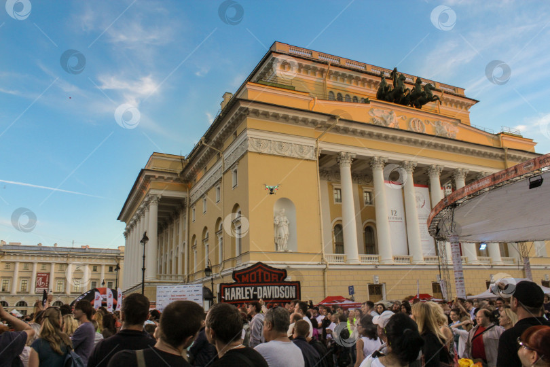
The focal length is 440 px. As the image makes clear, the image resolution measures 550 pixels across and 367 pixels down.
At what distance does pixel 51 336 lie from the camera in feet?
14.8

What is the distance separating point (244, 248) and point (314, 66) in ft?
52.0

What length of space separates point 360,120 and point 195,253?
53.8 feet

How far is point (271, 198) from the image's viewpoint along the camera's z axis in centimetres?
2523

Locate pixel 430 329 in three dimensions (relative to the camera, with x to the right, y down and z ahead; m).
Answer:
(1.65, 1.55, 4.66)

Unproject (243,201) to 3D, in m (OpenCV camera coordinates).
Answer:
(-1.82, 1.04, 25.27)

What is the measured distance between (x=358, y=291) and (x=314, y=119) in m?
10.7

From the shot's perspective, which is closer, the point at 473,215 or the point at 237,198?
the point at 473,215

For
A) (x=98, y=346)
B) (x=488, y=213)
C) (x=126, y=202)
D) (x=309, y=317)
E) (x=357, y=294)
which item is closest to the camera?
(x=98, y=346)

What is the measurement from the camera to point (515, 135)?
36.1m

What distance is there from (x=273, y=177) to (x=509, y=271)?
19962 mm

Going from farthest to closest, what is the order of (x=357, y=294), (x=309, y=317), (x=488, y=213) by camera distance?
(x=357, y=294)
(x=488, y=213)
(x=309, y=317)

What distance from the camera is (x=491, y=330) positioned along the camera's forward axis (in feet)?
19.1

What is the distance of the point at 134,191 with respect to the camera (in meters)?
42.9

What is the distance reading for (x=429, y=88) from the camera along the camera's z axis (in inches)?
1283

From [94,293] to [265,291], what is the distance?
11291mm

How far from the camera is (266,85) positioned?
2650cm

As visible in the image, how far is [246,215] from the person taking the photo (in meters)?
24.6

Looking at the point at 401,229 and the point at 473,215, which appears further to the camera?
the point at 401,229

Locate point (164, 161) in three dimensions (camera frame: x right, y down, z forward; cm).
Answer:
(-993, -199, 3941)

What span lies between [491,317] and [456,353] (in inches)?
79.2

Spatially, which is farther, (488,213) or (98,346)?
(488,213)

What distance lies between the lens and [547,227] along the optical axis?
18.7 meters
